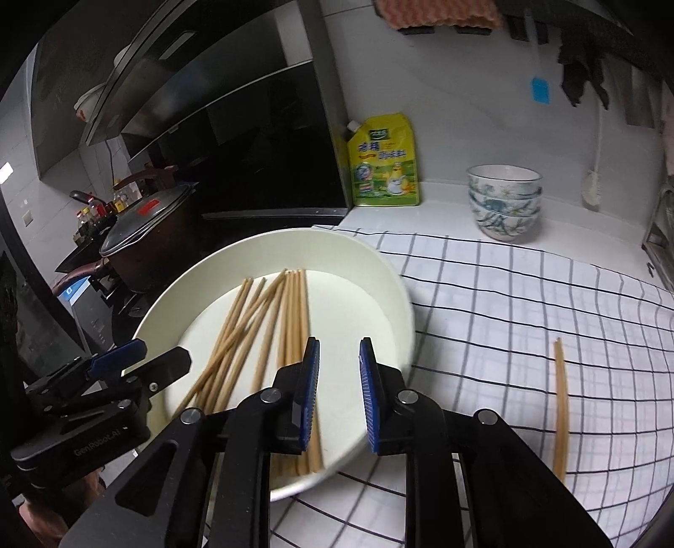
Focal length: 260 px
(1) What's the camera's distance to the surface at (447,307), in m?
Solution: 0.271m
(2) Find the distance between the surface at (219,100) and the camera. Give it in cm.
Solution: 39.1cm
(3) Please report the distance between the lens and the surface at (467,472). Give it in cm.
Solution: 5.5cm
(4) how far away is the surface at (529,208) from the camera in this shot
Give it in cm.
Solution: 26.7cm
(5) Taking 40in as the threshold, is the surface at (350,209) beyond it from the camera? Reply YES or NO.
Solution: NO
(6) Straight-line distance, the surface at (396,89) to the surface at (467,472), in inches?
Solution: 19.6in
